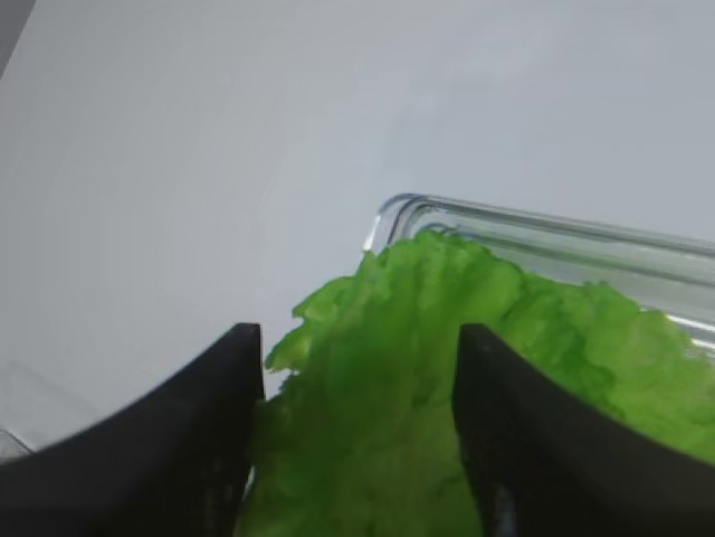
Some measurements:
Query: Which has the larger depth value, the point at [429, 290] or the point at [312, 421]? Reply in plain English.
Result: The point at [429, 290] is further.
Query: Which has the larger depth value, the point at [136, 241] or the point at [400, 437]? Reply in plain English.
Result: The point at [136, 241] is further.
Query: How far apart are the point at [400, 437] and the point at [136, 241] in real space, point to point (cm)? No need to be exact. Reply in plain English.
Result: ~28 cm
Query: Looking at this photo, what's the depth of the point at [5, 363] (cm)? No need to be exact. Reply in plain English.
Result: About 41 cm from the camera.
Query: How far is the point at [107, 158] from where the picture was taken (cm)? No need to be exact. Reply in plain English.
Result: It's roughly 41 cm from the lens.
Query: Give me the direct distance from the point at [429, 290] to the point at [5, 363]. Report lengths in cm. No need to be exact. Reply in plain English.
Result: ~39 cm
